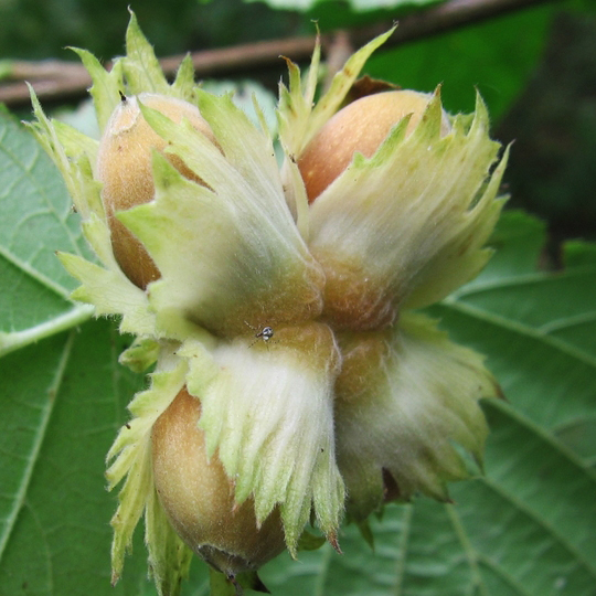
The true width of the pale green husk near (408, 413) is 22 mm.
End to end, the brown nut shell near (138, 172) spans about 18 mm.
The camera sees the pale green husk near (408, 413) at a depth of 114 mm.
